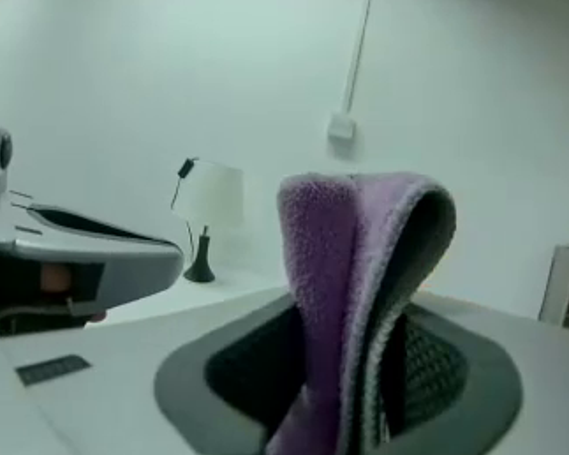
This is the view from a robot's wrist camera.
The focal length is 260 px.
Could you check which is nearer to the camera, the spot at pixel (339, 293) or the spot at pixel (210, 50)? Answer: The spot at pixel (339, 293)
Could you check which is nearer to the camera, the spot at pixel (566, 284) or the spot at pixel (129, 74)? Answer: The spot at pixel (566, 284)
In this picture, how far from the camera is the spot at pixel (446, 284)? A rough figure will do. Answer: 91 cm
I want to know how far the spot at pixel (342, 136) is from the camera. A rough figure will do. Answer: 85 cm
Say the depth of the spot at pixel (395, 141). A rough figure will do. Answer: 84 cm
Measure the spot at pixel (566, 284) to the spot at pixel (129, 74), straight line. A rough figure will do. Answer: 200 cm
